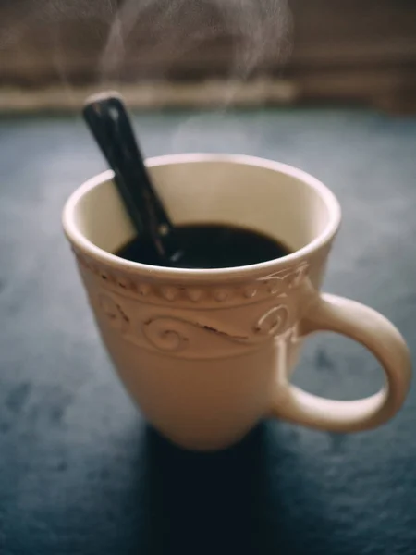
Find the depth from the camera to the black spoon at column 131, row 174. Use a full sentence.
From the look of it, the black spoon at column 131, row 174 is 31.5 centimetres from the camera.
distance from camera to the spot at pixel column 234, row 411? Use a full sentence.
The camera is separated from the spot at pixel column 234, row 411 by 29.6 centimetres.
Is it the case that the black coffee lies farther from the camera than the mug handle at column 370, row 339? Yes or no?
yes
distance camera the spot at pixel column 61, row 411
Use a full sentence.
The camera is separated from the spot at pixel column 61, row 411 by 33.6 centimetres.
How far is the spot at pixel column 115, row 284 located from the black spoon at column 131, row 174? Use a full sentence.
The direct distance between the spot at pixel column 115, row 284 and the black spoon at column 131, row 174 works out to 6.5 centimetres.
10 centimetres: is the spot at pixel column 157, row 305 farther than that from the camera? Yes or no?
yes
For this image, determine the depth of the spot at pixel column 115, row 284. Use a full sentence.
The estimated depth of the spot at pixel column 115, row 284 from the camera is 26.4 centimetres.
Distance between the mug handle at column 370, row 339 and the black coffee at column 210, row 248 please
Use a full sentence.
distance from the mug handle at column 370, row 339 to the black coffee at column 210, row 248 is roughly 8.5 centimetres
